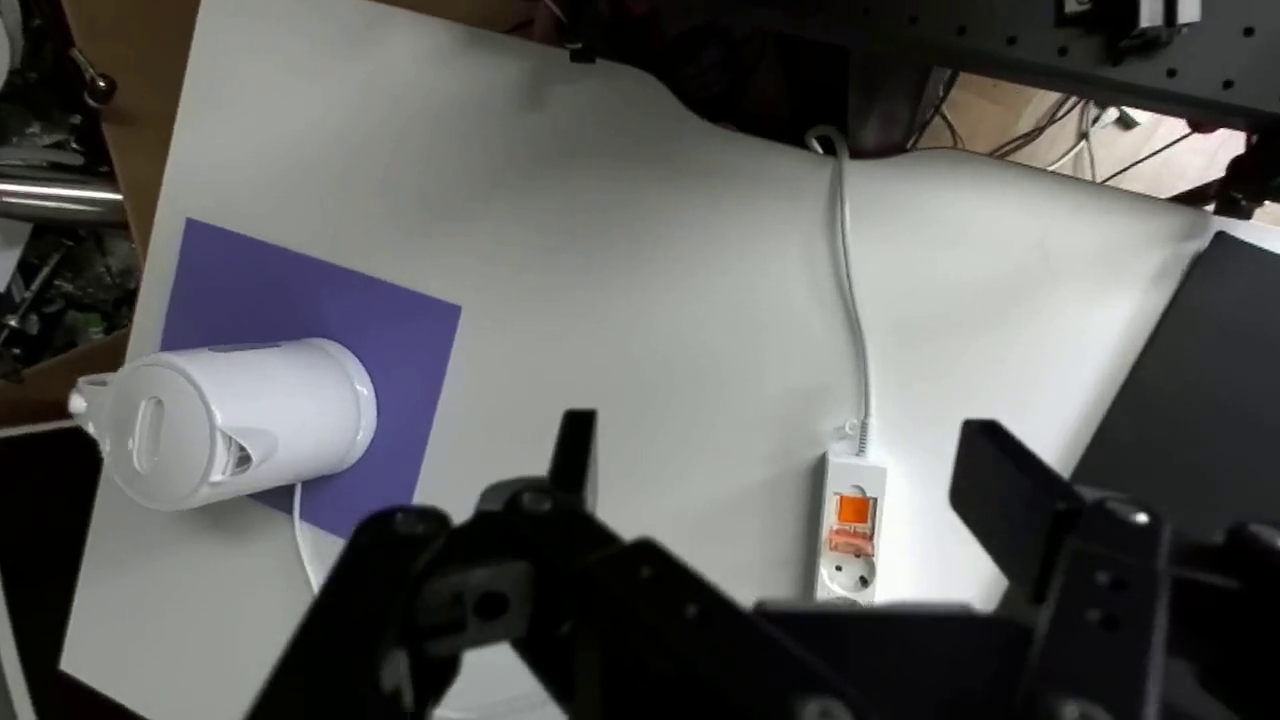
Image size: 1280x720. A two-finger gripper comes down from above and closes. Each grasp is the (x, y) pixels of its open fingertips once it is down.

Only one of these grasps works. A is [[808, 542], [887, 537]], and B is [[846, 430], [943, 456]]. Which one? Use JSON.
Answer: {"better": "A", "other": "slips"}

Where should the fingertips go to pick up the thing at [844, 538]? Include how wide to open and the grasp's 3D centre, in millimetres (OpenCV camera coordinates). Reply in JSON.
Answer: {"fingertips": [[807, 515], [891, 525]], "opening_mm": 66, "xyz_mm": [167, 128, 596]}

